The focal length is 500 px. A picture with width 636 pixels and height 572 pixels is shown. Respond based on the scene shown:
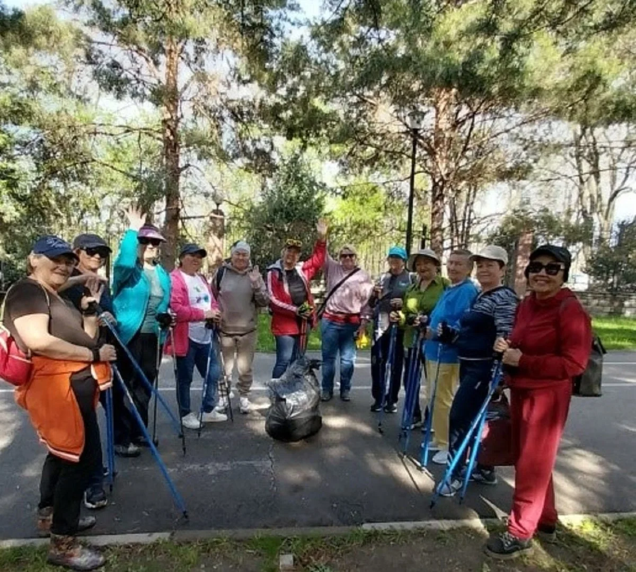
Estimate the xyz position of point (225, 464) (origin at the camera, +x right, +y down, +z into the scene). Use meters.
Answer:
(-0.73, 1.41, 3.93)

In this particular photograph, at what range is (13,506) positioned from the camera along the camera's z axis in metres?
3.24

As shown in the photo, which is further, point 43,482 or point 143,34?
point 143,34

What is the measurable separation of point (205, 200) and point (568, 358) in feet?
36.2

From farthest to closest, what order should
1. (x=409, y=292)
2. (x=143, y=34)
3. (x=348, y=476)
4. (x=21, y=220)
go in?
(x=21, y=220)
(x=143, y=34)
(x=409, y=292)
(x=348, y=476)

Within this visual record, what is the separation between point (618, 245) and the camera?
54.6ft

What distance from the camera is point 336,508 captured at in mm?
3303

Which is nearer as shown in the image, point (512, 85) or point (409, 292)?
point (409, 292)

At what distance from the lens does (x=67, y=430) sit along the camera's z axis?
8.19 ft

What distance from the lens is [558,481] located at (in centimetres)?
381

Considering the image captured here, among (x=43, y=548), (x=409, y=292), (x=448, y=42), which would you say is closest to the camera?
(x=43, y=548)

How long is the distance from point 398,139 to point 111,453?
1052 centimetres

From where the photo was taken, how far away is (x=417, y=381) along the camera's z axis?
452cm

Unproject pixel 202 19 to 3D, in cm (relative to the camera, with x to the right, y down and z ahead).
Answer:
(-123, -283, 527)

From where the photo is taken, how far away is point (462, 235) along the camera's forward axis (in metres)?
15.8

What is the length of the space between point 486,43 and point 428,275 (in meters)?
2.73

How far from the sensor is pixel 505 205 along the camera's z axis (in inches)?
733

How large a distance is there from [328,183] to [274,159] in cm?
249

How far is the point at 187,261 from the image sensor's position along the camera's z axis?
4.49 metres

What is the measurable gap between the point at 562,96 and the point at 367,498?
837 centimetres

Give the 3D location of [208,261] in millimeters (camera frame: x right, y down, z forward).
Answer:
(-2816, -638, 12688)

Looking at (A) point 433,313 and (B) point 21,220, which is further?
(B) point 21,220

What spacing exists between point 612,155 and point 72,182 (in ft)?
75.5
